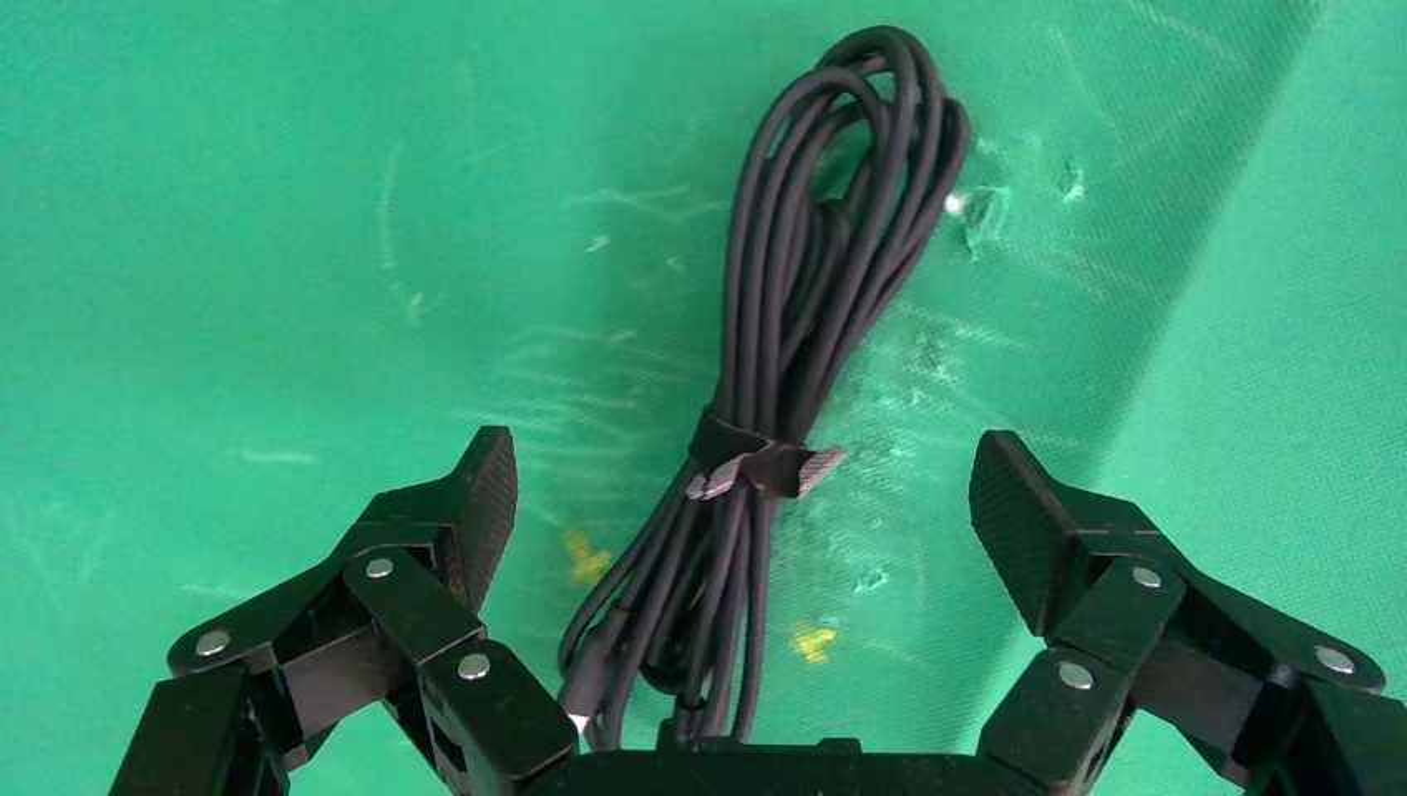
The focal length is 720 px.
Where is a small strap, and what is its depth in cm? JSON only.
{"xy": [735, 455], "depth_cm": 16.3}
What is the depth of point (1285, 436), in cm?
18.0
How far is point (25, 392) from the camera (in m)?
0.19
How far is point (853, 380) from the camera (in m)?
0.18
